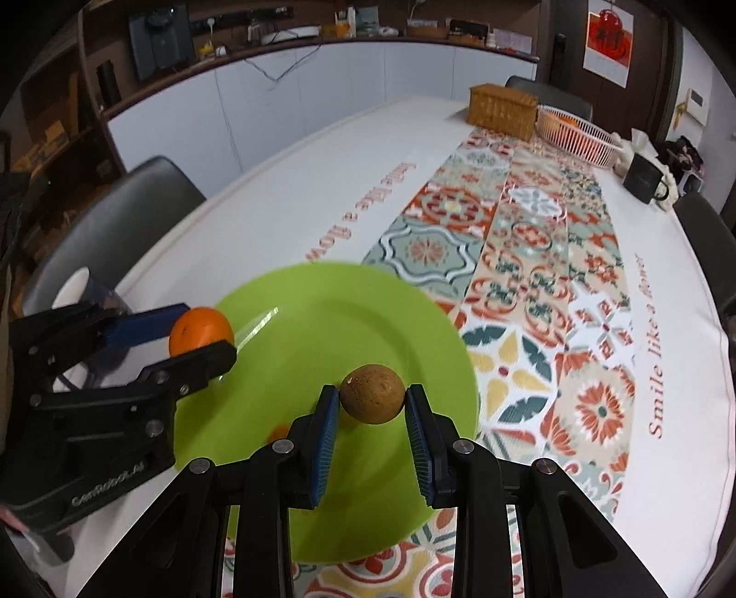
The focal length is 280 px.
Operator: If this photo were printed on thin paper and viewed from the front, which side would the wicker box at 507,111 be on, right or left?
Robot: right
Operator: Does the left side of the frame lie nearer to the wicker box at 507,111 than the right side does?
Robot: no
